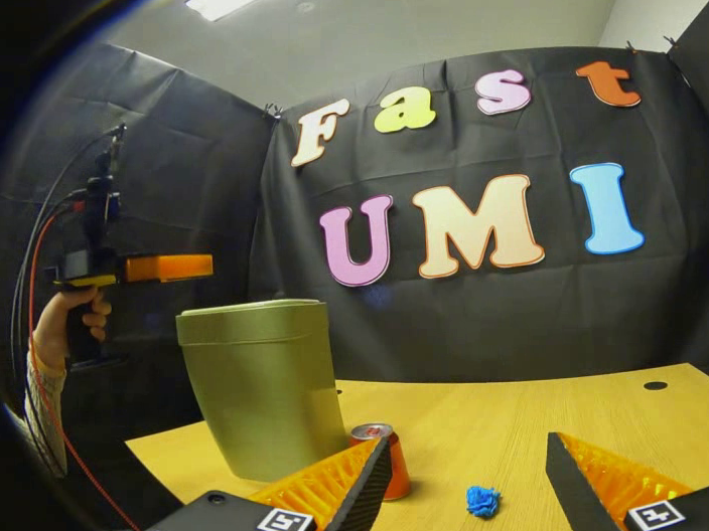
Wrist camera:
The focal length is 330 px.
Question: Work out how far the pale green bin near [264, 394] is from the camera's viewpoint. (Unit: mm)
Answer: Looks like 381mm.

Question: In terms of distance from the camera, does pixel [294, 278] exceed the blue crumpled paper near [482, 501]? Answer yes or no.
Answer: yes

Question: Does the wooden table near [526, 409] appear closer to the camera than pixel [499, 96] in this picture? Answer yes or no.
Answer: yes

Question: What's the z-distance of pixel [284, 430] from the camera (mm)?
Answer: Around 374mm.

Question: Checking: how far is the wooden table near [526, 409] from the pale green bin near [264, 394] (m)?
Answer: approx 0.488m

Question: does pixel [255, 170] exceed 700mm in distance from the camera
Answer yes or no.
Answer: yes

